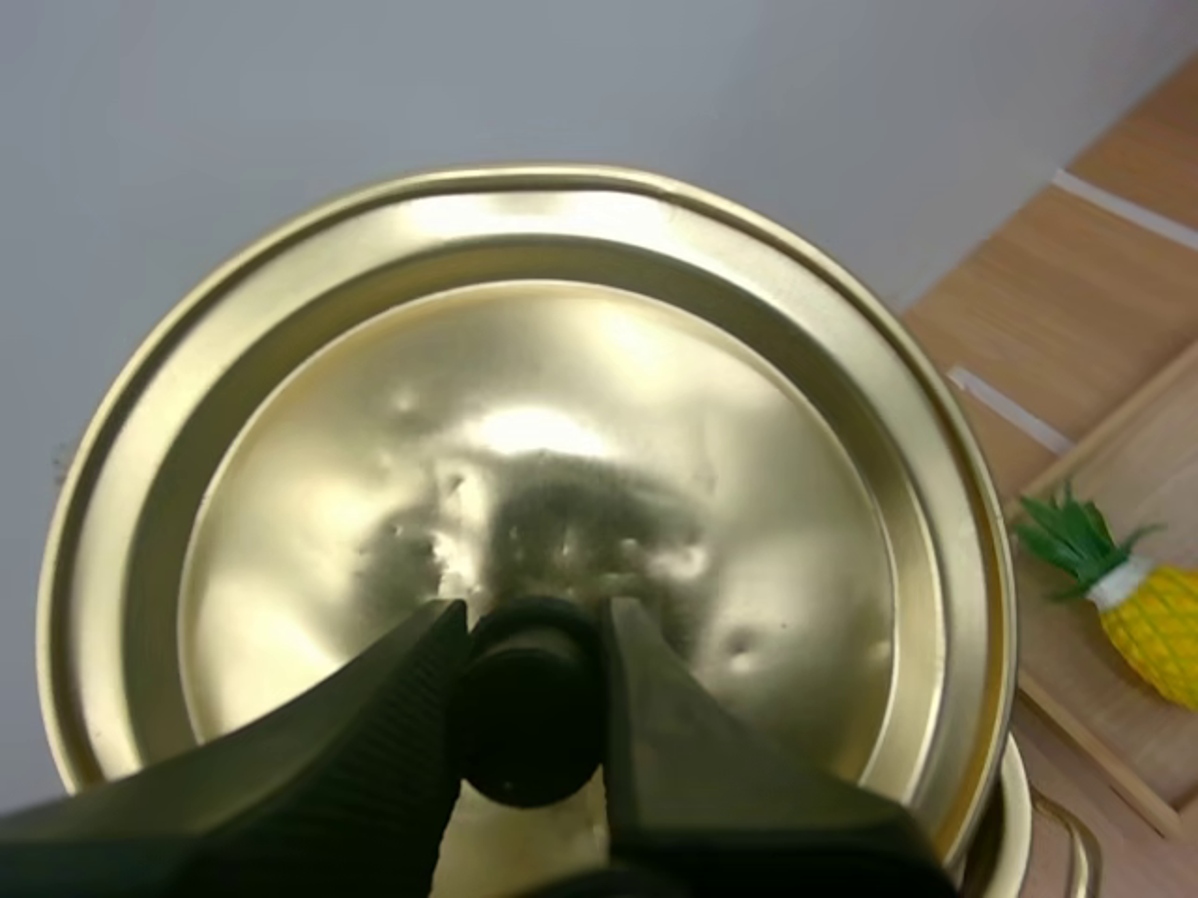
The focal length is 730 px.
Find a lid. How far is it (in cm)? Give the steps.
Position in the image: (584, 384)
Edges: (79, 455), (1002, 534)
Size in the image = sqrt((1002 - 79)**2 + (534 - 455)**2) = 926 px
Physical size ~ 16.3 cm
Distance from the camera = focal length * physical size / size in the image = 730 * 16.3 / 926 = 12.8 cm
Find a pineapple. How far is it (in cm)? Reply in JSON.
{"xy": [1146, 599], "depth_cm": 34.3}
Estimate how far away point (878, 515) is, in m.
0.14
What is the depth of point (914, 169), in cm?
42.0
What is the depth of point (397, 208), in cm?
12.7
